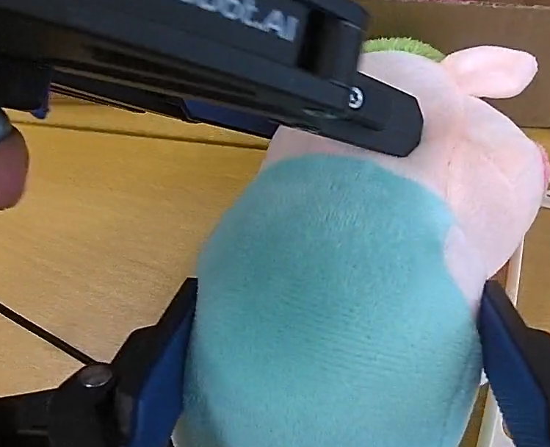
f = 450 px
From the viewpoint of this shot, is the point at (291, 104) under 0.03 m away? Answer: No
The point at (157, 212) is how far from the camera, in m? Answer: Somewhere near 0.239 m.
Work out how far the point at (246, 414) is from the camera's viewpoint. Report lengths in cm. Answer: About 9.9 cm.
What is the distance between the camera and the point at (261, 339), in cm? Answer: Its depth is about 10.2 cm.
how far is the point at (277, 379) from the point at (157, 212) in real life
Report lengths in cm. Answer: I'd say 16.0 cm.
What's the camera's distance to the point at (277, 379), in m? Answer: 0.098 m or so.
